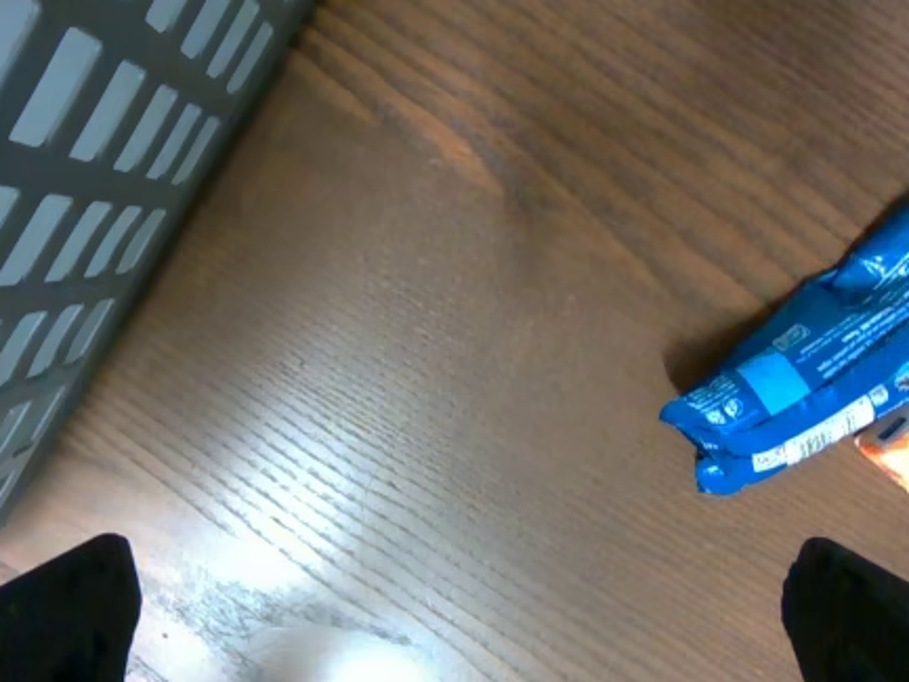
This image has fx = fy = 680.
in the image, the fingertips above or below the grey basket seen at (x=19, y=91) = below
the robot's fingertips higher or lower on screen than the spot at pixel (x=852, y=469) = lower
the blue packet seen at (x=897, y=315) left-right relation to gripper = right
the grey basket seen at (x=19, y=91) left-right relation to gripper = left
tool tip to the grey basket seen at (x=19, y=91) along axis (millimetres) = 69
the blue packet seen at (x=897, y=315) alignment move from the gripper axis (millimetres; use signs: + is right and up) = (167, -34)
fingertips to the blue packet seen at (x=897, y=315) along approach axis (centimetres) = 16.2
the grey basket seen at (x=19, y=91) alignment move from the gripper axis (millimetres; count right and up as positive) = (-85, 57)
